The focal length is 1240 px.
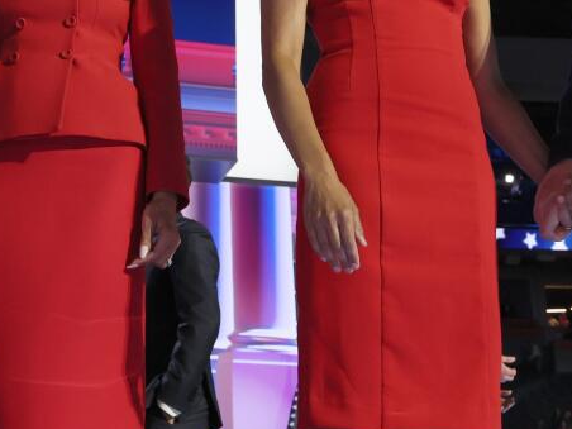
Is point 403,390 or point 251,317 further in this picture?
point 251,317

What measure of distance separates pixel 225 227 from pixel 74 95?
4.86 meters

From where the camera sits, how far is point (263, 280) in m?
7.33

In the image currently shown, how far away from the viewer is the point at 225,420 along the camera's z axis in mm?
7032

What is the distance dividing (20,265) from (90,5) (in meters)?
0.59

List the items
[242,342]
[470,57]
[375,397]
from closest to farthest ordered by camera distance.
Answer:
1. [375,397]
2. [470,57]
3. [242,342]

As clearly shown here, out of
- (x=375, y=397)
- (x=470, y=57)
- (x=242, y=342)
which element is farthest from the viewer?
(x=242, y=342)

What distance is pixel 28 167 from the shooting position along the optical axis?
252 cm

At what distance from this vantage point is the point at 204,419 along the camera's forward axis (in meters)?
4.15

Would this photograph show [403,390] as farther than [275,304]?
No

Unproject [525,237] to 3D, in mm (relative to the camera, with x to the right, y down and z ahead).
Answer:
(4731, 443, 24411)

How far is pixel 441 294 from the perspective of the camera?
2.40 m

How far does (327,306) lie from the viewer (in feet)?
7.78

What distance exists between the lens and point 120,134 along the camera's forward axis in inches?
101

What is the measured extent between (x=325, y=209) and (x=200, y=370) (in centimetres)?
180

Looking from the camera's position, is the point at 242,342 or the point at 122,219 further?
the point at 242,342

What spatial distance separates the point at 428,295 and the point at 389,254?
0.11 m

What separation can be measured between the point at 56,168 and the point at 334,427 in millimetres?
773

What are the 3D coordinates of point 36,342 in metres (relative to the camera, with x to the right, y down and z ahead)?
(-0.48, 0.25, 2.42)

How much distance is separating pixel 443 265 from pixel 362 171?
0.24 metres

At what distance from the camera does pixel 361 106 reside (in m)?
2.47

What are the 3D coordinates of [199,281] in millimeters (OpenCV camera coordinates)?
(-280, 215, 4009)

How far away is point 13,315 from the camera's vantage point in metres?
2.43
